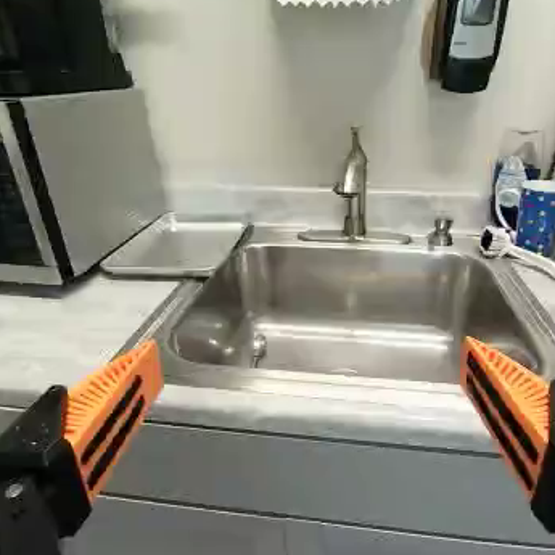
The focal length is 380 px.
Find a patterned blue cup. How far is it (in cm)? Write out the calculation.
Location: (544, 214)
Edges: (532, 251), (550, 181)
Size in pixels = sqrt((550 - 532)^2 + (251 - 181)^2) = 72 px
Real size: about 13.9 cm
Depth = focal length * real size / size in pixels = 380 * 13.9 / 72 = 73.4 cm
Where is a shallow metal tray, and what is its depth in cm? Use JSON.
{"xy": [174, 246], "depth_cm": 83.5}
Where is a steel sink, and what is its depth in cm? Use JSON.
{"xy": [357, 303], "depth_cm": 87.8}
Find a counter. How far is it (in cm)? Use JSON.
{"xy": [21, 345], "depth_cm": 55.1}
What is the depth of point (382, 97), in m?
0.84
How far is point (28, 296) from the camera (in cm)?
66.8
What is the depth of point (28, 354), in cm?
53.3
